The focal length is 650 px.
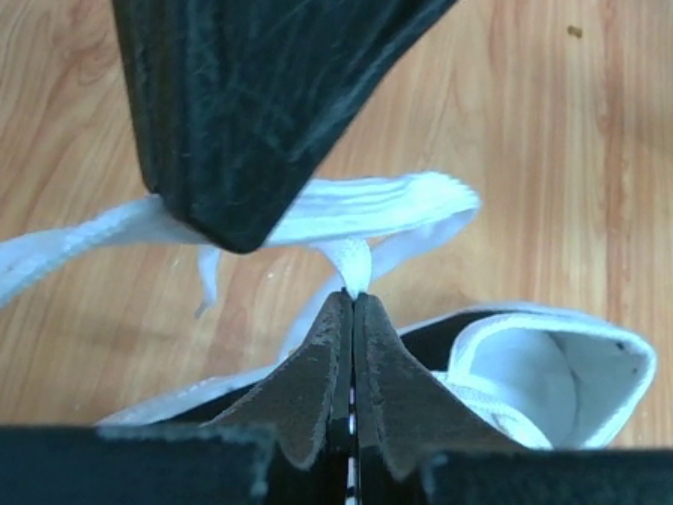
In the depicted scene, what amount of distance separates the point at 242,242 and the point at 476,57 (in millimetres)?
345

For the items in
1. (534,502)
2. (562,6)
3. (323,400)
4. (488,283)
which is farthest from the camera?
(562,6)

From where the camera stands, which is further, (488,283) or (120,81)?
(488,283)

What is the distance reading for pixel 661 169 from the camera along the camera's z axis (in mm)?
423

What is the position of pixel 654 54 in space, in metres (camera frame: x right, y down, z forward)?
(0.234, -0.146, 0.464)

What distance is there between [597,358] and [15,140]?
0.806 feet

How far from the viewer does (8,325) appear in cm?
23.5

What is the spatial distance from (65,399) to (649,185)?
36.0 cm

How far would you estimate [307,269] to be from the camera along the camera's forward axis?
11.45 inches

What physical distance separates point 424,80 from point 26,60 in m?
0.20

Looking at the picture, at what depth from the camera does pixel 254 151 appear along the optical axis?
6.5cm

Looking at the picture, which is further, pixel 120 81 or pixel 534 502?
pixel 120 81

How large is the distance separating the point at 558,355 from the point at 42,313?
0.681 ft

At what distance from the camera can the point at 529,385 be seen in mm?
276

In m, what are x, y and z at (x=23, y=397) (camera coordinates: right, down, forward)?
(-0.108, 0.050, 0.230)

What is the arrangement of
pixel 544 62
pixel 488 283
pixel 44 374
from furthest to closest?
pixel 544 62, pixel 488 283, pixel 44 374

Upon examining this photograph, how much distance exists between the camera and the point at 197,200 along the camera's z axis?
2.61 inches

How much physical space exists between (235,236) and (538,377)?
9.32 inches

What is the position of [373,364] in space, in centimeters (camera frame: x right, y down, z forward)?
(0.6, 1.7, 10.2)

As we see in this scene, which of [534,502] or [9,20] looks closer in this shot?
[534,502]

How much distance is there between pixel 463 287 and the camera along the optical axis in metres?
0.32

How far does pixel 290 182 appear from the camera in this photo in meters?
0.07

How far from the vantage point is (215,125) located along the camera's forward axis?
62 millimetres
